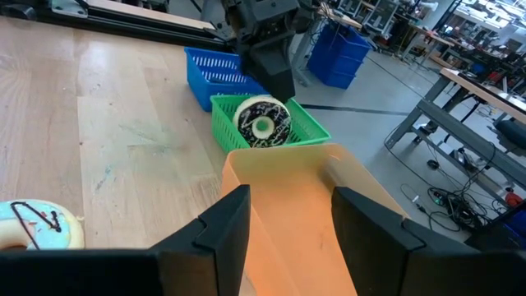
How far are the tips of the gripper jaws from the blue basket at x=225, y=75? Around 40.9 centimeters.
Check whether the end effector's approach axis comes within 3.6 centimeters of the green basket at x=228, y=134. Write 1 for yes and 0 for no. 0
Measure the gap from the fingertips to the orange bin at x=294, y=263. Around 19.7 centimeters.
Along the approach direction, how far is the donut at x=41, y=226 past the fingertips? Around 6.2 centimeters.
Distance from the jaw tips to the green basket at x=228, y=134 along the approach axis? Around 23.0 centimeters.
Does the hand have to go higher or lower in its camera image to point at the donut at x=41, y=226? Down.
For alignment with the donut at x=41, y=226, would you move the gripper left or right? Left.
